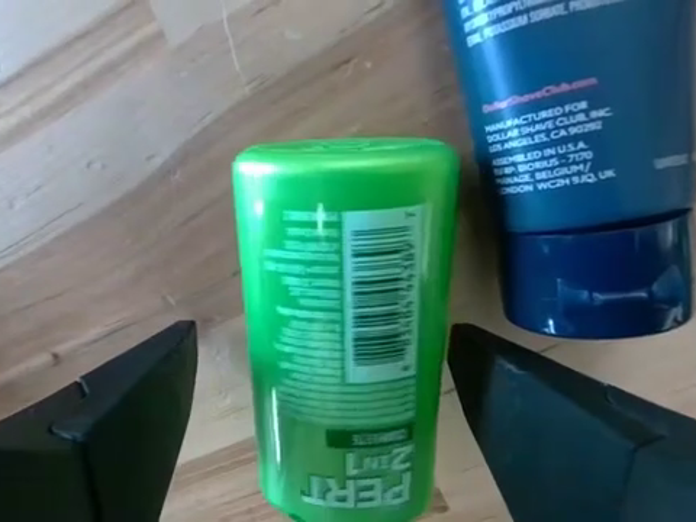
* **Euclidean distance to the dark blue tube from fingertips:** 64 mm
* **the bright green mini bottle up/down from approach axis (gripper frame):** 24 mm up
